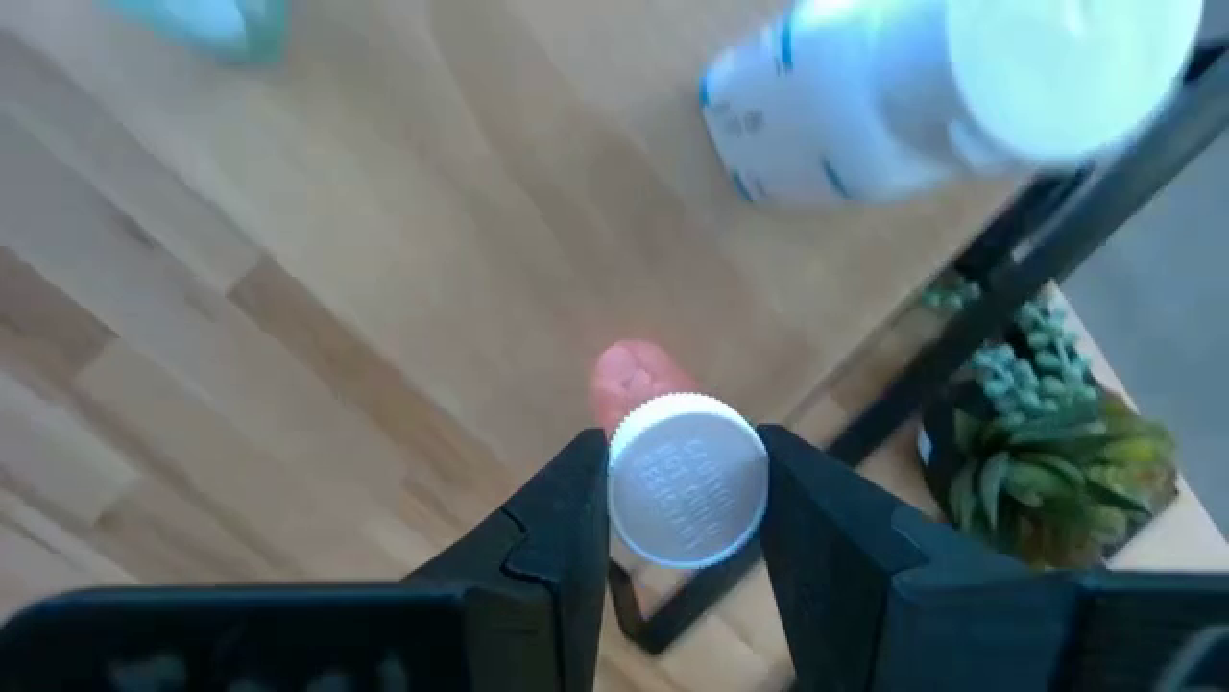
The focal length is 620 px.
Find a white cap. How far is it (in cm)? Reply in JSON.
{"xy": [688, 454], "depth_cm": 9.3}
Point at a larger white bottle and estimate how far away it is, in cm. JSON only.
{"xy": [886, 97], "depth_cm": 9.0}
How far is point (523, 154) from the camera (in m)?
0.15
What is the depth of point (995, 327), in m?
0.14
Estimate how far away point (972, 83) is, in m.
0.08
